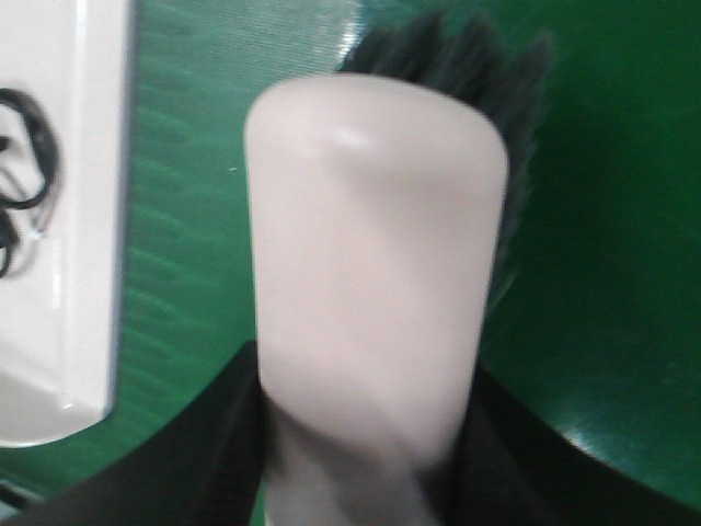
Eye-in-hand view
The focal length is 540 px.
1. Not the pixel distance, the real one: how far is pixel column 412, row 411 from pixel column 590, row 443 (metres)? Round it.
0.15 m
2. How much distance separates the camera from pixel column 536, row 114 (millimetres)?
174 mm
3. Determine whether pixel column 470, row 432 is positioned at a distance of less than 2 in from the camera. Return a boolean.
false
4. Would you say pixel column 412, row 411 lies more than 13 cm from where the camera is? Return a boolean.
false
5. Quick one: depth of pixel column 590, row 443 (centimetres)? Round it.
21 cm
